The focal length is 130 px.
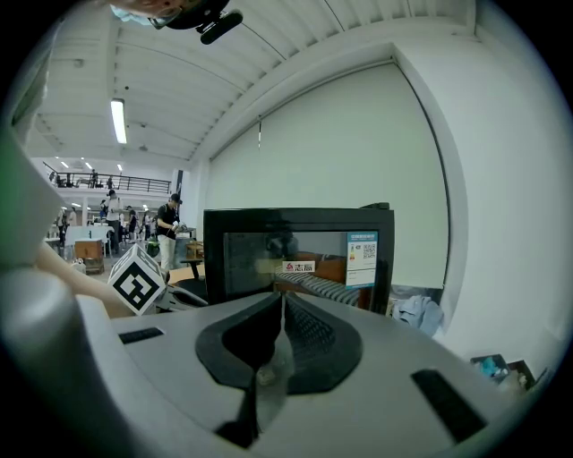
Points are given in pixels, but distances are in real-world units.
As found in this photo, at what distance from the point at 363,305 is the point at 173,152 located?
13.912ft

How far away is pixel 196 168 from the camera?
2752 millimetres

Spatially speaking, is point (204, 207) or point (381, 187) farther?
point (204, 207)

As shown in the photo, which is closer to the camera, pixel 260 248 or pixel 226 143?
pixel 260 248

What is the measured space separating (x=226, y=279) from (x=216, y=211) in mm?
134

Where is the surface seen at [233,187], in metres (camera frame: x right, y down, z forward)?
(-0.846, -0.609, 1.982)

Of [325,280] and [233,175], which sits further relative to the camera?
[233,175]

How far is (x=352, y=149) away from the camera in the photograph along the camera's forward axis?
0.92 meters

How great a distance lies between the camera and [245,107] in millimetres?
1453

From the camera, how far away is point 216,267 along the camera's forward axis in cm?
24.1

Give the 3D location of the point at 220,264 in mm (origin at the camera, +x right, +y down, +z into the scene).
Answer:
(-129, 74, 241)

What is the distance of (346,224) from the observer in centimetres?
23.4

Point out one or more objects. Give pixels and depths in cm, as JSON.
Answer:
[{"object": "fridge", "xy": [295, 251], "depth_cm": 24.0}]

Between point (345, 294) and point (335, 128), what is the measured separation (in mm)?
1278

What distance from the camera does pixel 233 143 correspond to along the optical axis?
2036mm

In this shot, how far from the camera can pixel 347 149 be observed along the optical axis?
943 millimetres

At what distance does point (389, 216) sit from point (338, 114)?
1.24 m

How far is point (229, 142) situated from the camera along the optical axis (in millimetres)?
2095
